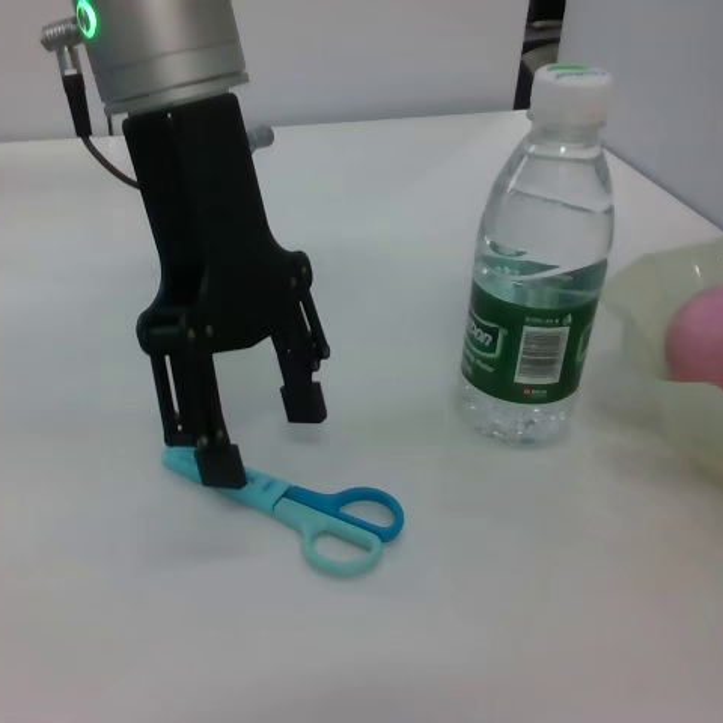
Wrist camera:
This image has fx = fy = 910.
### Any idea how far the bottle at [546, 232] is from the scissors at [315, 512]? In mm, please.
157 millimeters

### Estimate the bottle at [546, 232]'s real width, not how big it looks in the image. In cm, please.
5.7 centimeters

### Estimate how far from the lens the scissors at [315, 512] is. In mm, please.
403 millimeters

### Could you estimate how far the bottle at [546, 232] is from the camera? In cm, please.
39.1 centimeters

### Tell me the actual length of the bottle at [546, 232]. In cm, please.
17.9 centimeters

